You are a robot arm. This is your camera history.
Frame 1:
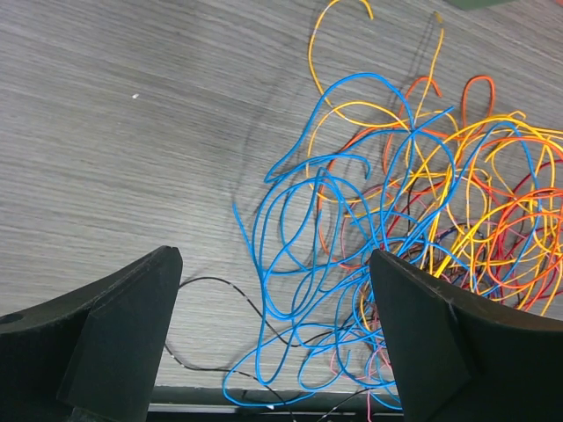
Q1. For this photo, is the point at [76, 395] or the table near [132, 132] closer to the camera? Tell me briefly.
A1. It's the point at [76, 395].

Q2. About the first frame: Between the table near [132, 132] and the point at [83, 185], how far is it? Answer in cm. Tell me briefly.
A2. It comes to 4.5cm.

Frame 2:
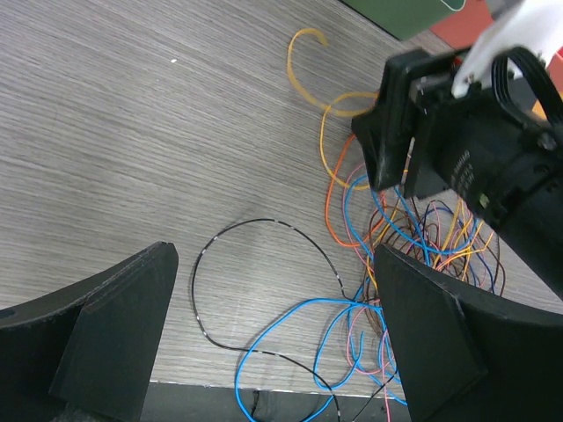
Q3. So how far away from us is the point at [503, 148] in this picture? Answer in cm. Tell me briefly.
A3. Depth: 16.5cm.

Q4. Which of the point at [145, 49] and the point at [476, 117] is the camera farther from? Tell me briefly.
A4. Looks like the point at [145, 49].

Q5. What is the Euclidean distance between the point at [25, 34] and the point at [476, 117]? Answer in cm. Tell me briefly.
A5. It comes to 26.1cm.

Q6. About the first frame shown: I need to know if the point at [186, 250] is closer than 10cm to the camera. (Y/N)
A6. N

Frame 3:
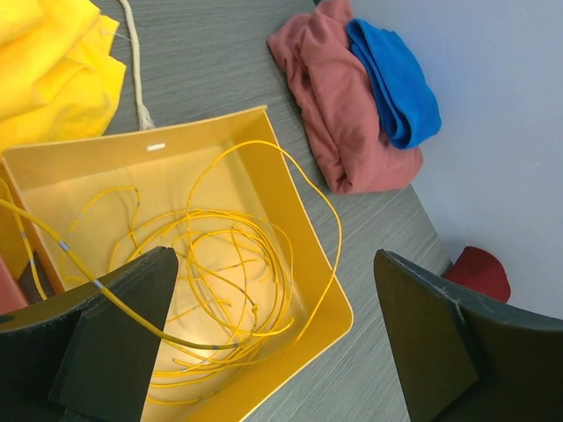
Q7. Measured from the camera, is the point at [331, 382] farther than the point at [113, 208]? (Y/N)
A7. Y

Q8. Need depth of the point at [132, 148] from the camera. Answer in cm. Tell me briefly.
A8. Estimated at 23.6cm.

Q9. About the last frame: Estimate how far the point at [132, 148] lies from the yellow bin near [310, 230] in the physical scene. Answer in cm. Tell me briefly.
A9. The distance is about 14.9cm.

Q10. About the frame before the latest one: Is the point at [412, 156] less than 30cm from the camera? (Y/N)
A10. Y

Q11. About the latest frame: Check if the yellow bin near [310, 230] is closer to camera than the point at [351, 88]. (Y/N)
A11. Y

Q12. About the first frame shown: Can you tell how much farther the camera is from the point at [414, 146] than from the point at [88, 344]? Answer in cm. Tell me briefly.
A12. The point at [414, 146] is farther by 17.5cm.

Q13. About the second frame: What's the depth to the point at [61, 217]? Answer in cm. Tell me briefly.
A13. The point at [61, 217] sits about 20.9cm away.

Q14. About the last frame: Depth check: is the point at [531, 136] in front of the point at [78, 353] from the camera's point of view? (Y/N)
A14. N

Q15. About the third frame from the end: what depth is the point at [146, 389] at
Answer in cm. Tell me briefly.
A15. It's roughly 11.1cm from the lens.

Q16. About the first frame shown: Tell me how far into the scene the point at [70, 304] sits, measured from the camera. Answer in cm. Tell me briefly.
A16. I'd say 8.1cm.

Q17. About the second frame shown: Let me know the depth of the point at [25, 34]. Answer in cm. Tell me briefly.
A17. The point at [25, 34] sits about 20.3cm away.

